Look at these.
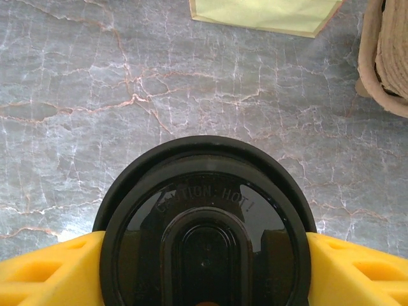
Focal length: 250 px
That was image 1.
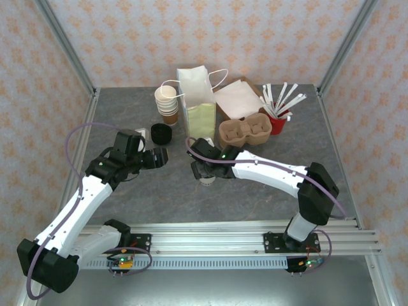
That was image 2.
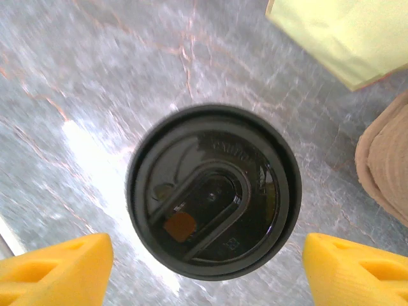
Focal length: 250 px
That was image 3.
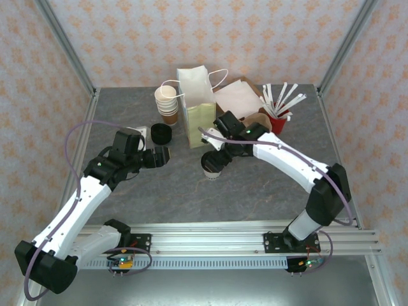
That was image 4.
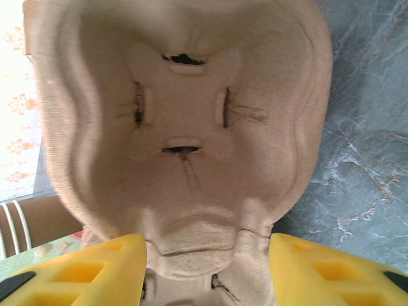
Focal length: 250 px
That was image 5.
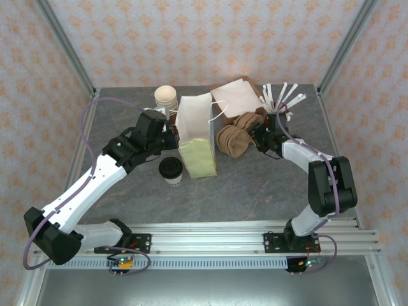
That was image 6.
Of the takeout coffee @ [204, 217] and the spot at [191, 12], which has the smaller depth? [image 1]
The takeout coffee @ [204, 217].
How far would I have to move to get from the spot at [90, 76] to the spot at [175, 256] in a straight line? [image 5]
7.7 cm.
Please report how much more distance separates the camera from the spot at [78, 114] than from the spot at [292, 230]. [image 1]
12.8 cm.
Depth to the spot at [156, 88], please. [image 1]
21.2 cm.
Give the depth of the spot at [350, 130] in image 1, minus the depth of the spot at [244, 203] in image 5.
9.8 cm.
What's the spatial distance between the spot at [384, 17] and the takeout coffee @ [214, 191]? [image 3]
13.9 cm.
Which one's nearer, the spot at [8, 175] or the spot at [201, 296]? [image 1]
The spot at [201, 296].
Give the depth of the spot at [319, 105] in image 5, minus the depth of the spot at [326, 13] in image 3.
-7.3 cm.
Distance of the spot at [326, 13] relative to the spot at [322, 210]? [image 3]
16.4 cm.
